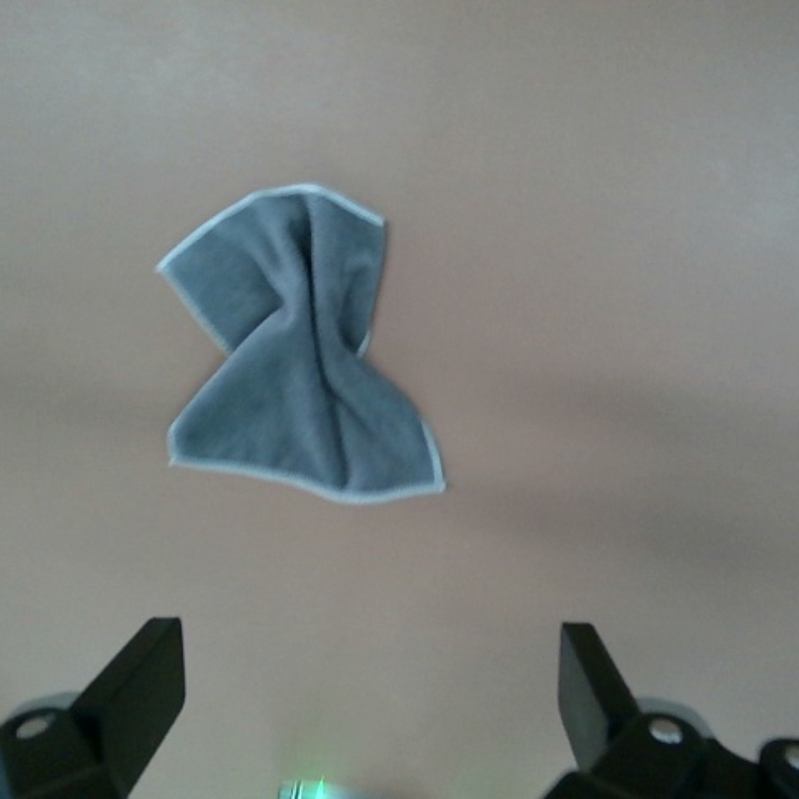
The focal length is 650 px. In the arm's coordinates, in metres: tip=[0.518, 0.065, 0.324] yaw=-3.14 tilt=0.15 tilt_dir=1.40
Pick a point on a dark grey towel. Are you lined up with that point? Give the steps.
Dark grey towel: at (297, 375)
Going straight down, the gripper lands at: (412, 365)
Offset right in the image ≈ -0.085 m
Offset up in the image ≈ -0.004 m
Image right, in the arm's axes = (cos(yaw), sin(yaw)) = (cos(-3.14), sin(-3.14)) = (-1.000, -0.002)
Image up, in the arm's axes = (-sin(yaw), cos(yaw)) = (0.002, -1.000)
Move = offset right * image right + offset up * image up = -0.085 * (-1.000, -0.002) + (-0.004) * (0.002, -1.000) = (0.085, 0.004) m
New position = tip + move = (0.518, 0.065) + (0.085, 0.004) = (0.603, 0.069) m
Distance to move = sqrt(0.085^2 + 0.004^2) = 0.085 m
Lined up (within 0.02 m)? 0.085 >= 0.02, so no
